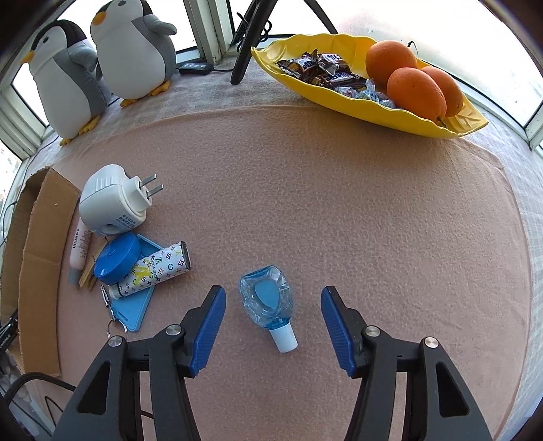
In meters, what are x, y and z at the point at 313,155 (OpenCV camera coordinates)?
(0.036, -0.072, 0.174)

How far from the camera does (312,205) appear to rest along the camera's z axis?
15.8 centimetres

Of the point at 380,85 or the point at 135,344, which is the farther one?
the point at 380,85

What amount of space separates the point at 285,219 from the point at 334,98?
0.11m

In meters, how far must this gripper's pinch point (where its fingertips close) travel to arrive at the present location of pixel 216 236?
0.06

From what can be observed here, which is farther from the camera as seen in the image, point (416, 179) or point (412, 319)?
point (416, 179)

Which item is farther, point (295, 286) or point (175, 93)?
point (175, 93)

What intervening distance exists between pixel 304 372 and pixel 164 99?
0.36 metres

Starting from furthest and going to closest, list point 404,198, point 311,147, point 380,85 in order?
point 380,85 → point 311,147 → point 404,198

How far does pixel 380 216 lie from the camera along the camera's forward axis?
0.15 m

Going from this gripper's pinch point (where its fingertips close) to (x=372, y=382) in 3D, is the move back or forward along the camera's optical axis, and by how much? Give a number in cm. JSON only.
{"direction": "back", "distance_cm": 8.1}

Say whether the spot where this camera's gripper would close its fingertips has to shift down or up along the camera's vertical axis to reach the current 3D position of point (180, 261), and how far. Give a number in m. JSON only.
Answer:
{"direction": "up", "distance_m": 0.019}

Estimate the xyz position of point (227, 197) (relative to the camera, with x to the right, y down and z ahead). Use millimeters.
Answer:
(-36, -31, 165)

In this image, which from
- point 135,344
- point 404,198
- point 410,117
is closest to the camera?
point 135,344

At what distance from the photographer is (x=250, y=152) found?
0.18m

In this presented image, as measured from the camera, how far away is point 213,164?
0.584 feet

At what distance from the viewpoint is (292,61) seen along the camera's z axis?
0.17 meters

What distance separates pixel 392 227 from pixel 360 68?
0.803 ft

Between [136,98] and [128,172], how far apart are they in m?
0.18

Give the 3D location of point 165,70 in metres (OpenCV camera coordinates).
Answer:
(-0.164, -0.255, 0.215)

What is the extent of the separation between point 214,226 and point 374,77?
27.3 centimetres

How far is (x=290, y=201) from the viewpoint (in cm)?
16.0

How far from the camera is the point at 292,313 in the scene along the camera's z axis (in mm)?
134

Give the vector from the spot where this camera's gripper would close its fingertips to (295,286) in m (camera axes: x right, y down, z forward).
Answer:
(0.014, -0.002, 0.011)

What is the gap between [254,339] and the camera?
130 mm

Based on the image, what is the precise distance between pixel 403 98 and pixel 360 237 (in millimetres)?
159

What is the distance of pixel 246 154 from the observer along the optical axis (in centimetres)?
17.9
